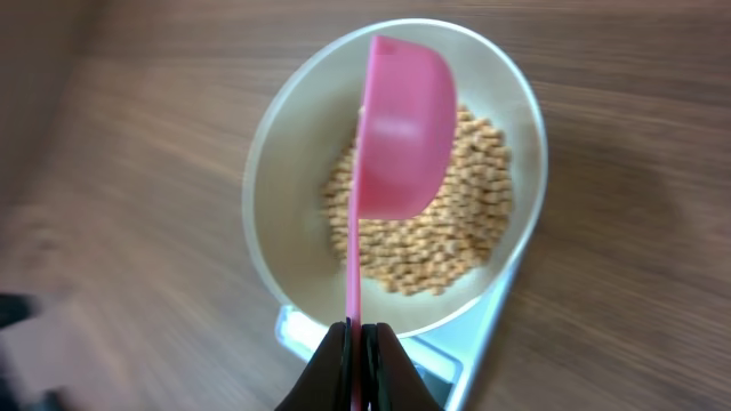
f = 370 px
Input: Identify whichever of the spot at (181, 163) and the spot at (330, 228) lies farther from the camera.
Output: the spot at (181, 163)
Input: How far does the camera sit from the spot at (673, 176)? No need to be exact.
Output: 21 cm
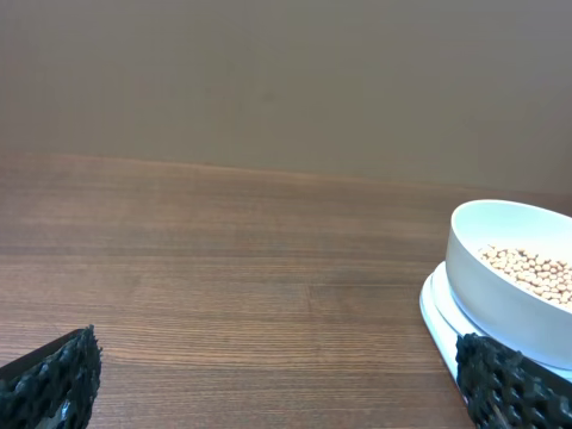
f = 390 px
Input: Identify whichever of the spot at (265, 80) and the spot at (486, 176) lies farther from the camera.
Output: the spot at (486, 176)
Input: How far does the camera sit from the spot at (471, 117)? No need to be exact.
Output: 60 cm
